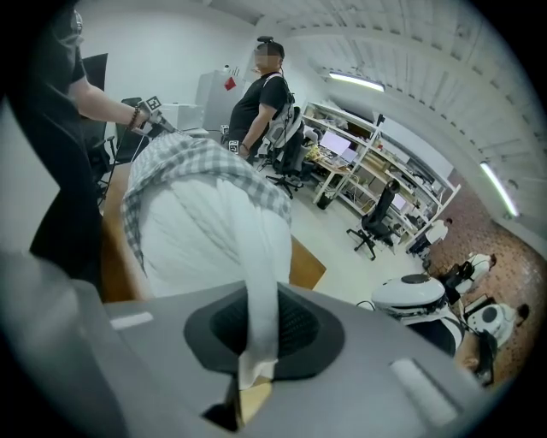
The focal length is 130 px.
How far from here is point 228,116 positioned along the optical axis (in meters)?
1.68

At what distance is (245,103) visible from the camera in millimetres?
787

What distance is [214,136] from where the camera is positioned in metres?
1.79

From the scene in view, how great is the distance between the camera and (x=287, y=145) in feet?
5.81

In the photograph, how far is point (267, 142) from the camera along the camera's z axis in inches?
117.28

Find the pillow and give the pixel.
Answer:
(214, 230)

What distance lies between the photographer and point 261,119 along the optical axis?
2.465 ft

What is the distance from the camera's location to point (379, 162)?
220.3 cm

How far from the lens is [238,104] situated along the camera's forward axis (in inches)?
32.43
